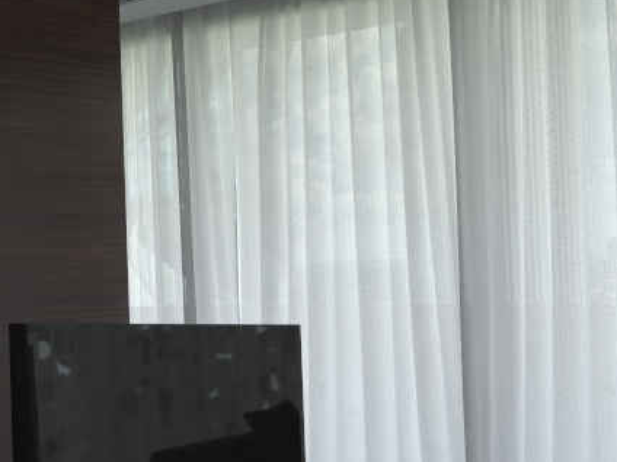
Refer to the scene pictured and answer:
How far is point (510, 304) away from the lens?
15.0 ft

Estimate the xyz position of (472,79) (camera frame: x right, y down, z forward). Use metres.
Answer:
(0.59, -0.55, 4.67)

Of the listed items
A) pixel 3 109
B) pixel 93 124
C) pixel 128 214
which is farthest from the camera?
pixel 128 214

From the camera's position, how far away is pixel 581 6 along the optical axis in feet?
14.4

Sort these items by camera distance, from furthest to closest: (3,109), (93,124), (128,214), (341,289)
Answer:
(128,214) → (341,289) → (93,124) → (3,109)

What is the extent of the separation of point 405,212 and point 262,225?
0.69 meters

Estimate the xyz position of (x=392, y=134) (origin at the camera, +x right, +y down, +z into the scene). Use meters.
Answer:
(0.32, -0.37, 4.92)

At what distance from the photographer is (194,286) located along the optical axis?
18.4ft

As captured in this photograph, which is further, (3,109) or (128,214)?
(128,214)

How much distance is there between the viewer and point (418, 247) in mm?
4834

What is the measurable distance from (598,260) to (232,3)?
78.3 inches

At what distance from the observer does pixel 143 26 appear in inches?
228

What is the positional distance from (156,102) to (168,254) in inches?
26.7

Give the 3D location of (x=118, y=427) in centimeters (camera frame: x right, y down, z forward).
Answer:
(-58, 60, 391)

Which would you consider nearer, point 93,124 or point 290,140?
point 93,124

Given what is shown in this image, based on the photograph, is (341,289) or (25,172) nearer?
(25,172)

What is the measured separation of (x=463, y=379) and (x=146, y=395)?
1354 mm

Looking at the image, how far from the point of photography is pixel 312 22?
513cm

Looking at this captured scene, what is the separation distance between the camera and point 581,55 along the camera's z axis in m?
4.40

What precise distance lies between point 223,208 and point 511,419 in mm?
1606

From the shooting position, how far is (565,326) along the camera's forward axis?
4.42 m

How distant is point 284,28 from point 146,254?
48.9 inches

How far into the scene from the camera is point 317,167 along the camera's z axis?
5.13m
